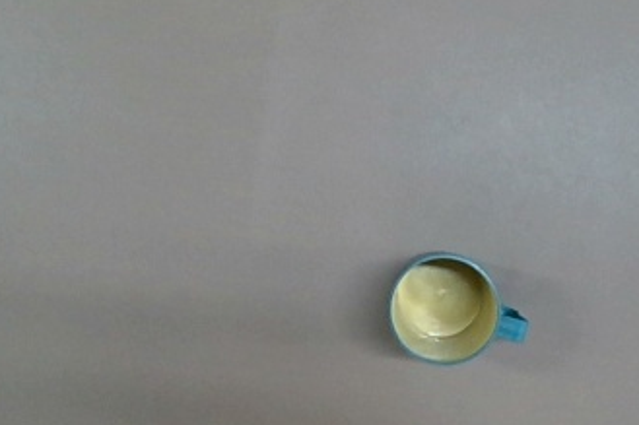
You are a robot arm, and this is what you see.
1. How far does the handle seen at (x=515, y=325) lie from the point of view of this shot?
60 cm
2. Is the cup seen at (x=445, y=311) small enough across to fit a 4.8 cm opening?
No
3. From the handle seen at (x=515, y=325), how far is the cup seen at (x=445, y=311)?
7 cm
